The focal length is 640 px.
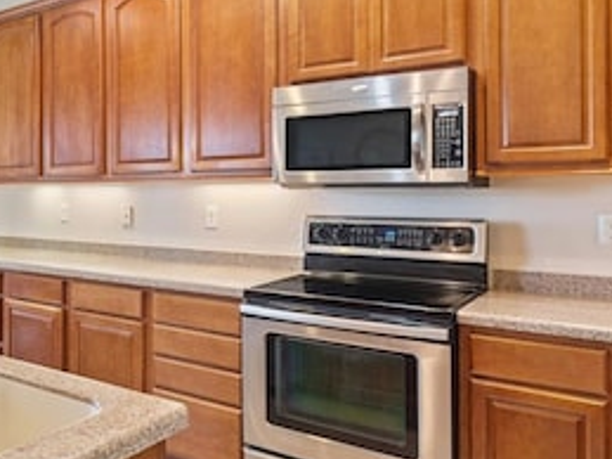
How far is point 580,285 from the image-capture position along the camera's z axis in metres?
2.66

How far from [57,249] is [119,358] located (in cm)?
122

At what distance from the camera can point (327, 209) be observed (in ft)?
10.0

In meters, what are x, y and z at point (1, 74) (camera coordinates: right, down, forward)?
(-1.87, -0.96, 3.58)

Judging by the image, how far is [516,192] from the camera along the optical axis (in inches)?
108

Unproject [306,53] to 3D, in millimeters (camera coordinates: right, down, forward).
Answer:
(-21, -746, 2749)

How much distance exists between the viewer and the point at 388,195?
293cm

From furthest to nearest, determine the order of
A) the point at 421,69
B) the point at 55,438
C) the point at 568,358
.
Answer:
the point at 421,69
the point at 568,358
the point at 55,438

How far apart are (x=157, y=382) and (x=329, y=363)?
2.81 ft

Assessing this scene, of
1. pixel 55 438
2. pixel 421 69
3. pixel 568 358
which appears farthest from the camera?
pixel 421 69

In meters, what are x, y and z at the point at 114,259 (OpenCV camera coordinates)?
(-1.10, 0.17, 3.53)

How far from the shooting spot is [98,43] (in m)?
3.23

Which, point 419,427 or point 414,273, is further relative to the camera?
point 414,273

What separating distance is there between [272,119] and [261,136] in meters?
0.11

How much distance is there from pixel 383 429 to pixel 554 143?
1116 mm

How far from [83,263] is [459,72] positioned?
201 centimetres

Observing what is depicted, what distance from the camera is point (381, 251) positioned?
9.42 ft

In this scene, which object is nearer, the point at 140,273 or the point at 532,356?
the point at 532,356

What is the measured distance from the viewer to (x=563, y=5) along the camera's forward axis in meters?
2.36

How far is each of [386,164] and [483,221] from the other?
17.8 inches

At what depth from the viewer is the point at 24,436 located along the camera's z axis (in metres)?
1.20

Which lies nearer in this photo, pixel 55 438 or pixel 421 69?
pixel 55 438

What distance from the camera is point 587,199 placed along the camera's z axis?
265 centimetres
